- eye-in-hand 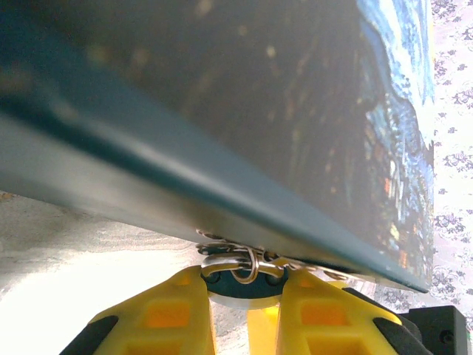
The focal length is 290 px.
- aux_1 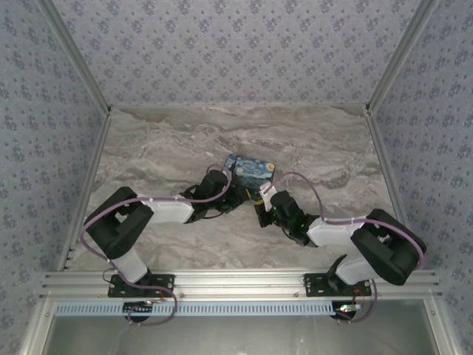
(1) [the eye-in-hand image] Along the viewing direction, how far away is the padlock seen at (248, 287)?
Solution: 7.7 centimetres
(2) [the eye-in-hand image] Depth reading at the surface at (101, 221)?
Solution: 11.1 centimetres
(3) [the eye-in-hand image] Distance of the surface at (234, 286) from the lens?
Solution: 7.8 centimetres
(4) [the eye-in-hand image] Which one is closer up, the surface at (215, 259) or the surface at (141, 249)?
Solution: the surface at (215, 259)
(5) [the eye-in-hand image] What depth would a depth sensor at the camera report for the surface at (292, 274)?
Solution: 8.2 centimetres
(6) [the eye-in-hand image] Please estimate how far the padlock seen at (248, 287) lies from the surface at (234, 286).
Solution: 0.4 centimetres
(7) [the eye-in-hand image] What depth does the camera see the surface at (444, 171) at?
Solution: 51.0 centimetres
